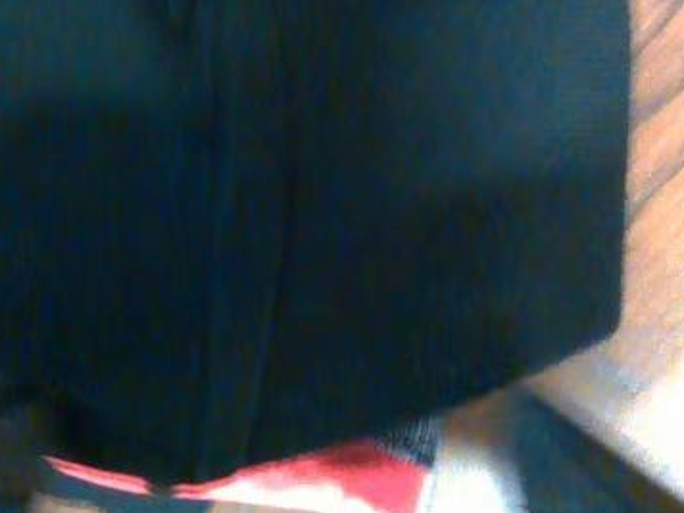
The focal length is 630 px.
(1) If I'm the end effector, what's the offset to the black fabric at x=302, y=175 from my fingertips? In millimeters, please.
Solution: right by 4, up by 33, forward by 24
